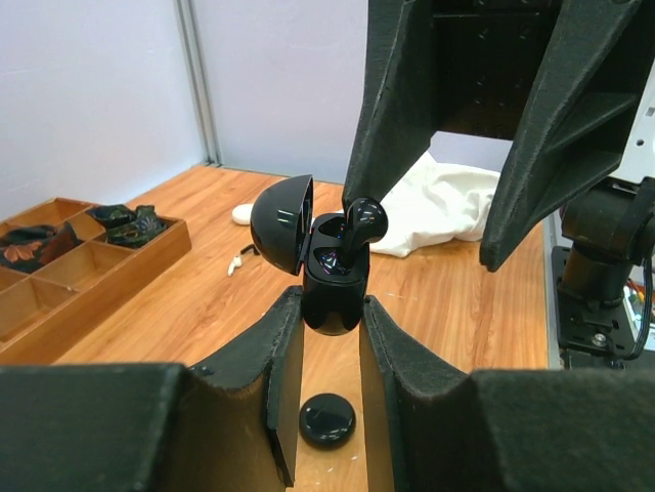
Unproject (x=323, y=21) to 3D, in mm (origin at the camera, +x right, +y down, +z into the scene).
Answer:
(-18, -420, 730)

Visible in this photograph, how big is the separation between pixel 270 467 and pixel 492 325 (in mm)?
416

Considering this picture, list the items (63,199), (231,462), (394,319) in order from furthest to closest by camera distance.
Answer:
1. (63,199)
2. (394,319)
3. (231,462)

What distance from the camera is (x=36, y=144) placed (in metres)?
0.608

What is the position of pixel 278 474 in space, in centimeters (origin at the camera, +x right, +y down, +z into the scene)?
(-1.2, 4.7, 8.4)

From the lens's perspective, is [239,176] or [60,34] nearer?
[60,34]

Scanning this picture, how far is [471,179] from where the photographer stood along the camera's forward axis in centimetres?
57.0

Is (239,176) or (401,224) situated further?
(239,176)

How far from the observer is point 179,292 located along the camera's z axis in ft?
1.664

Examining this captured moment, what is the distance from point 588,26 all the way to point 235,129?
897 millimetres

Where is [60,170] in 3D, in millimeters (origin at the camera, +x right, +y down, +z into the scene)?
(-450, -130, 651)

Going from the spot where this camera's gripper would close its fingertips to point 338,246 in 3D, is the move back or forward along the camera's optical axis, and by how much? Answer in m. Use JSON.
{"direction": "back", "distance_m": 0.024}

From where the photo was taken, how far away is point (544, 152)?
0.109 meters

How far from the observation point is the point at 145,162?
80.9cm

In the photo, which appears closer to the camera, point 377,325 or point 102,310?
point 377,325

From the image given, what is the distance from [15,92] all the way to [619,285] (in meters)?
0.826

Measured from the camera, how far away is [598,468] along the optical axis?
29 millimetres

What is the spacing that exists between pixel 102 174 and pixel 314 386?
593mm

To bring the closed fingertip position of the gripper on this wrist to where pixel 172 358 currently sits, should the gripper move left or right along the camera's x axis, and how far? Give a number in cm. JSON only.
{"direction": "left", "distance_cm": 16.7}

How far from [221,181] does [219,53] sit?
0.278 metres

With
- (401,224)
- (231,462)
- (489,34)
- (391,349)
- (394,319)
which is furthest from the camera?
(401,224)

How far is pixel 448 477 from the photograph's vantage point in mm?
43

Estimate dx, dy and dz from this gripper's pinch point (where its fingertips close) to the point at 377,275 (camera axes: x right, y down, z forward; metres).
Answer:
(0.058, 0.015, 0.377)

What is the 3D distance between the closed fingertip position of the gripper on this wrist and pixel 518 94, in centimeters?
11.0

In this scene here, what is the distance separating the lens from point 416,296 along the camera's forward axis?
48.8cm

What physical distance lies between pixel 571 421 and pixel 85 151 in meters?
0.811

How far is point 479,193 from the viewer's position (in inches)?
22.12
